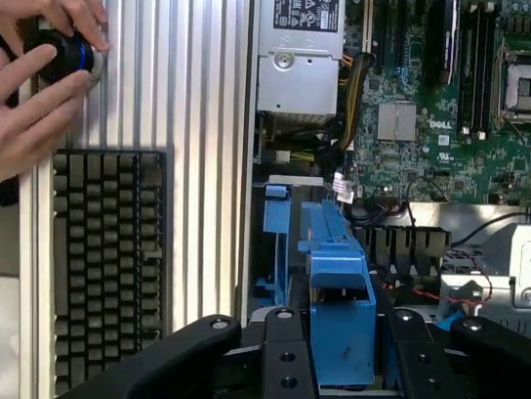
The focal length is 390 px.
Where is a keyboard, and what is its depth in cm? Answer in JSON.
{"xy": [106, 261], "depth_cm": 44.2}
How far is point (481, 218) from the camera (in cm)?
47.9
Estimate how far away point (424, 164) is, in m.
0.461
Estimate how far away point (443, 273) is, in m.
0.390
